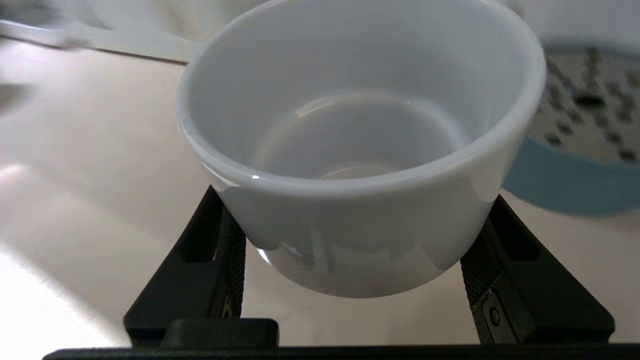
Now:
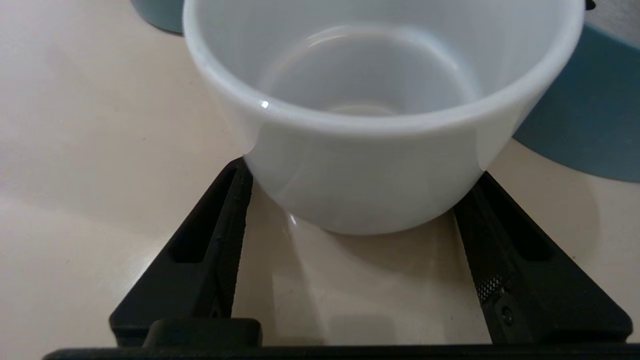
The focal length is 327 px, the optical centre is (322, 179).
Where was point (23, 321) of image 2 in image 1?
[258, 268]
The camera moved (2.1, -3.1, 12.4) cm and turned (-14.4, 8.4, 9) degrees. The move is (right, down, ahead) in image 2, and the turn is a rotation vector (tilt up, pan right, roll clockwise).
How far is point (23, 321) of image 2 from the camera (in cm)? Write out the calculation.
In image 1: (258, 268)
Lens distortion: small
With the camera's turn undone = (258, 268) rotated by (14.4, -8.4, -9) degrees = (219, 198)
Shift in x = 219 - 23 = 196 px
Pixels from centre = 219 - 322 = -103 px
Depth = (focal length * move right - pixels from centre * move ahead) / shift = (327 * 2.1 - (-103) * 12.4) / 196 = (686.7 - (-1277.2)) / 196 = 1963.9 / 196 = 10.0 cm
